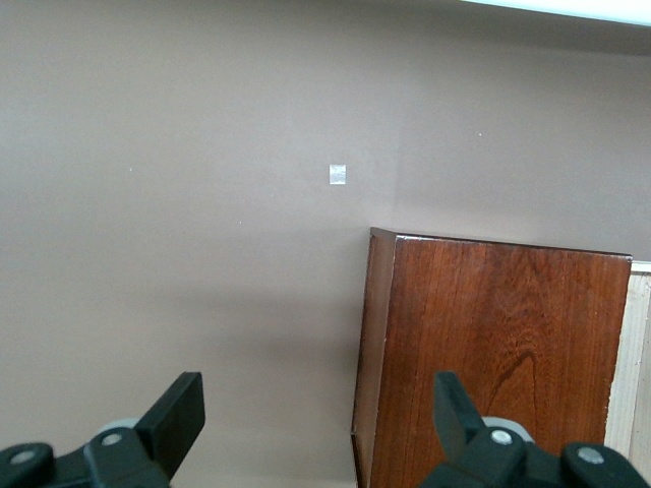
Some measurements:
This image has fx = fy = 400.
depth to the surface at (344,93) - 0.593 meters
measured depth of the surface at (613,70) - 0.602 meters
camera depth of the surface at (348,290) - 0.618 meters
the surface at (340,166) depth from viewpoint - 0.602 meters
the surface at (477,182) distance from viewpoint - 0.611 meters
estimated depth of the surface at (260,423) - 0.632 meters
sensor-to-surface at (46,329) distance - 0.610 meters
